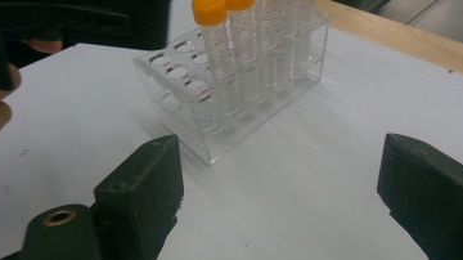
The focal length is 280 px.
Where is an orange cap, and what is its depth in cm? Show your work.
Position in the image: (210, 14)
Endpoints: (193, 12), (225, 12)
Span in the image = 225 - 193 = 32 px
Real span ≈ 1.9 cm
Distance from the camera = focal length · real span / span in the image = 280 · 1.9 / 32 = 16.6 cm
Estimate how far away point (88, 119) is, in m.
0.288
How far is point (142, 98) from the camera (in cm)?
30.4
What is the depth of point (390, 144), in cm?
9.2
